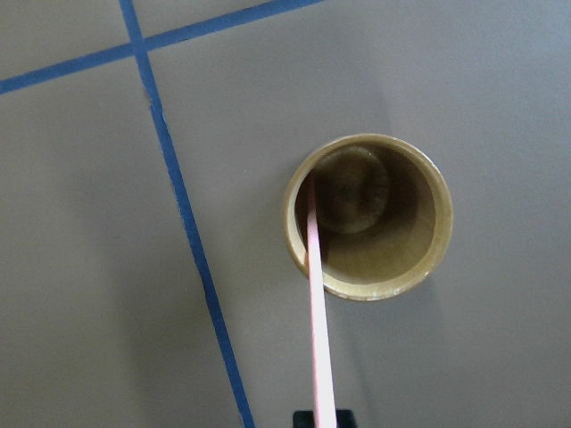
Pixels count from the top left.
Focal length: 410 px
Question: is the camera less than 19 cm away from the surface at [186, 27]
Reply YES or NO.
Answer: NO

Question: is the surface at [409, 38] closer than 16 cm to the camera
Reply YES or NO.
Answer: NO

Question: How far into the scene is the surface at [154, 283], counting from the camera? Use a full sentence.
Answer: The camera is separated from the surface at [154, 283] by 34.0 cm.

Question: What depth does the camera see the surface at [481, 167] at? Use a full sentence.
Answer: The image puts the surface at [481, 167] at a depth of 32.0 cm.

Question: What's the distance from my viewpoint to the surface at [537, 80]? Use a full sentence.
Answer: The surface at [537, 80] lies at roughly 31.0 cm from the camera.

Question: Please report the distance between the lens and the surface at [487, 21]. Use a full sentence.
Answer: The image puts the surface at [487, 21] at a depth of 30.6 cm.

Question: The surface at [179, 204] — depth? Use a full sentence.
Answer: The distance from the camera to the surface at [179, 204] is 33.1 cm.

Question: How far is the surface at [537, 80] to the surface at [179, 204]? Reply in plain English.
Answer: Straight-line distance, the surface at [537, 80] to the surface at [179, 204]: 29.1 cm.

